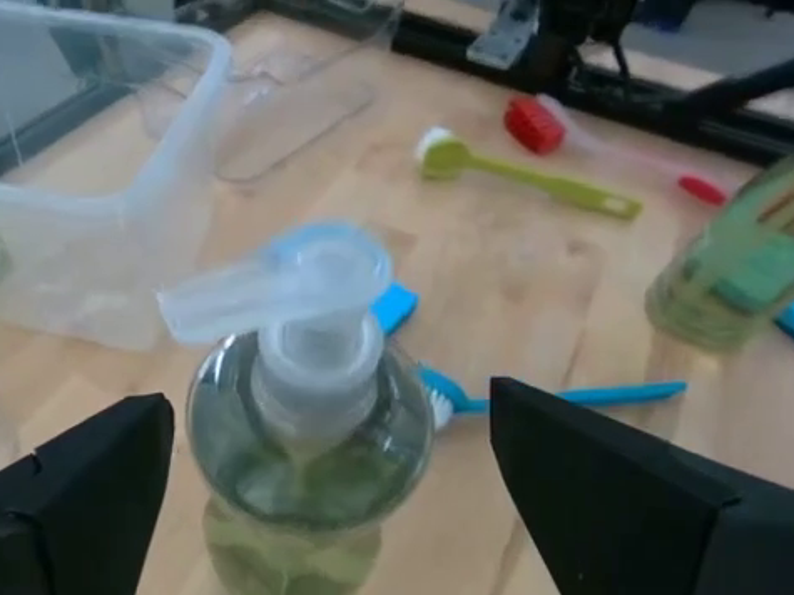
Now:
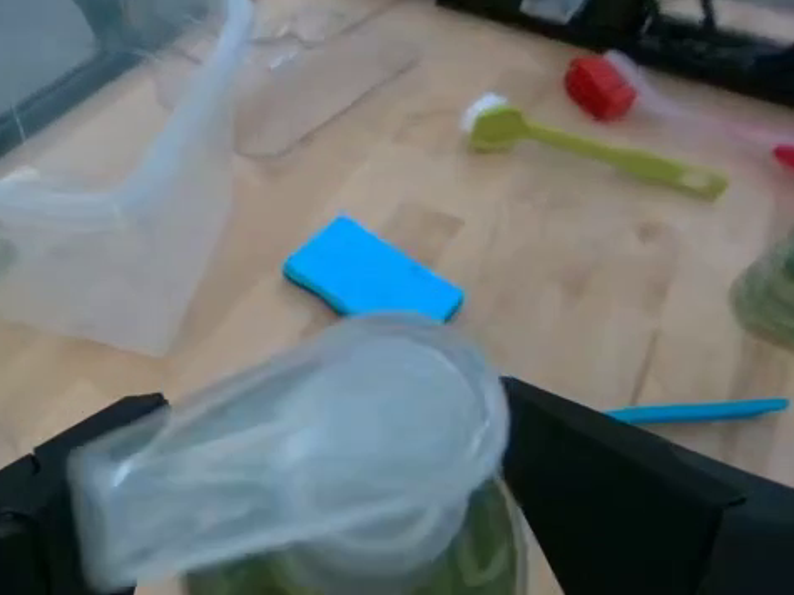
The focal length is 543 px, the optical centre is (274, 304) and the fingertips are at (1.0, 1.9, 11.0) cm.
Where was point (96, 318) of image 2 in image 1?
[88, 319]
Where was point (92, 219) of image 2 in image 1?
[97, 216]
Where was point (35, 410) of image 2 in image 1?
[34, 401]
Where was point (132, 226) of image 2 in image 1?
[129, 228]
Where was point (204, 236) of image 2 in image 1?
[187, 247]
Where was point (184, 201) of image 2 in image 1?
[171, 212]
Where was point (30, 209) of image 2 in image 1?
[40, 208]
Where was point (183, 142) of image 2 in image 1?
[173, 160]
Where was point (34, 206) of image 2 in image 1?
[43, 205]
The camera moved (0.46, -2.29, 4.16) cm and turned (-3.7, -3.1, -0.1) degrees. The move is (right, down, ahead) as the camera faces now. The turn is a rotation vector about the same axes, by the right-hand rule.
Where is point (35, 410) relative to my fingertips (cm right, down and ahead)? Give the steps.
Match in image 1: (34, 401)
Lens distortion: small
Without the rotation = (34, 401) rotated by (3.7, 3.1, 0.1) degrees = (70, 363)
Shift in y = 363 - 410 = -47 px
Pixels from centre = 363 - 304 = 59 px
Depth = (focal length * move down - pixels from centre * move ahead) / shift = (543 * (-2.29) - 59 * 4.16) / (-47) = (-1243.47 - 245.44) / (-47) = -1488.91 / (-47) = 31.7 cm
Right of the camera = (x - centre x) * depth / focal length = (35 - 274) * 31.7 / 543 = -14.0 cm
Down from the camera = (y - centre y) * depth / focal length = (410 - 304) * 31.7 / 543 = 6.2 cm
Offset = (right, down, depth) - fingertips = (-14.0, 6.2, 31.7) - (1.0, 1.9, 11.0) = (-15.0, 4.3, 20.7) cm
Would closing now pinch that exact spot? no
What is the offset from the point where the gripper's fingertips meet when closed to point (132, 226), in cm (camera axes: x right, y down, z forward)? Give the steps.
Match in image 1: (129, 228)
Lens distortion: small
Without the rotation = (129, 228) rotated by (3.7, 3.1, 0.1) degrees = (159, 193)
Shift in y = 193 - 226 = -33 px
Pixels from centre = 193 - 304 = -111 px
Depth = (focal length * move down - pixels from centre * move ahead) / shift = (543 * (-2.29) - (-111) * 4.16) / (-33) = (-1243.47 - (-461.76)) / (-33) = -781.71 / (-33) = 23.7 cm
Right of the camera = (x - centre x) * depth / focal length = (132 - 274) * 23.7 / 543 = -6.2 cm
Down from the camera = (y - centre y) * depth / focal length = (226 - 304) * 23.7 / 543 = -3.4 cm
Offset = (right, down, depth) - fingertips = (-6.2, -3.4, 23.7) - (1.0, 1.9, 11.0) = (-7.2, -5.3, 12.7) cm
Would closing now pinch that exact spot? no
